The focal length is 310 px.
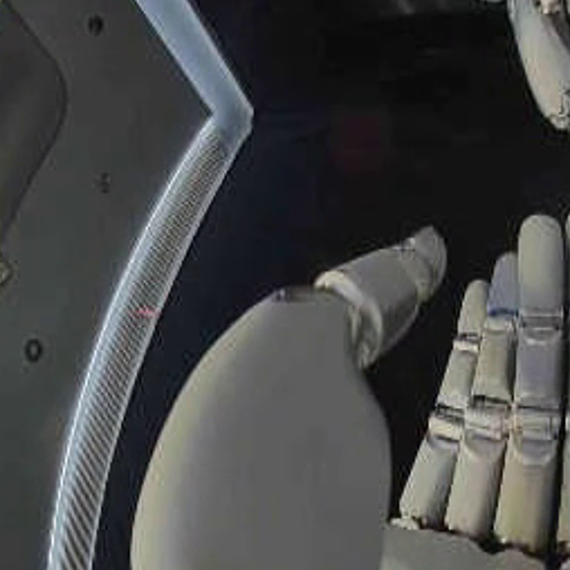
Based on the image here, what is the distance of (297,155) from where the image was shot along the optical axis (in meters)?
1.260

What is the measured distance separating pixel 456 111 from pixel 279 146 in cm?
76.7

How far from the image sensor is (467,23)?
0.940 metres

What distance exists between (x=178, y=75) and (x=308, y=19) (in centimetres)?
65.1

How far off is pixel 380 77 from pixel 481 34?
45.4 cm

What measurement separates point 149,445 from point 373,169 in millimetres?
1083

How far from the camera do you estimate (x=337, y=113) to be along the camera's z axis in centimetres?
125.5

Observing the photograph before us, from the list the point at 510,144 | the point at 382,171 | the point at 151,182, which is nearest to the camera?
the point at 510,144

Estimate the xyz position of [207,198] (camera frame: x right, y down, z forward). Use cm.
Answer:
(-37.4, -32.8, 146.7)

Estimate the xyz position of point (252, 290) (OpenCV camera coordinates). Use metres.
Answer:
(-0.109, 0.013, 1.040)

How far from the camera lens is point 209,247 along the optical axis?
1306mm

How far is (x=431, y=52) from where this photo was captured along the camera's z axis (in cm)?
110.7

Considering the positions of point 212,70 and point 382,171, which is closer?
point 382,171

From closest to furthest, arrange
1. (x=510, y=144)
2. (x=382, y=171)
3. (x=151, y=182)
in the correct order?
(x=510, y=144) < (x=382, y=171) < (x=151, y=182)

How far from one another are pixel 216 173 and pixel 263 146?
249 millimetres

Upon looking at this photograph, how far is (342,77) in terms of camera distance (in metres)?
1.391

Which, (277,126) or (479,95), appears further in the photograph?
(277,126)

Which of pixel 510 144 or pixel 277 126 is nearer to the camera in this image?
pixel 510 144

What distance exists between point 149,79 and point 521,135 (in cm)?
146.4

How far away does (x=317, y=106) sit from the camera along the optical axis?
1376 millimetres

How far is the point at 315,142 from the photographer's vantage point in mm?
1238

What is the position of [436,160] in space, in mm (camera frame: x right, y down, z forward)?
(441, -325, 841)

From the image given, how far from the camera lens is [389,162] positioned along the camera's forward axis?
3.119 ft
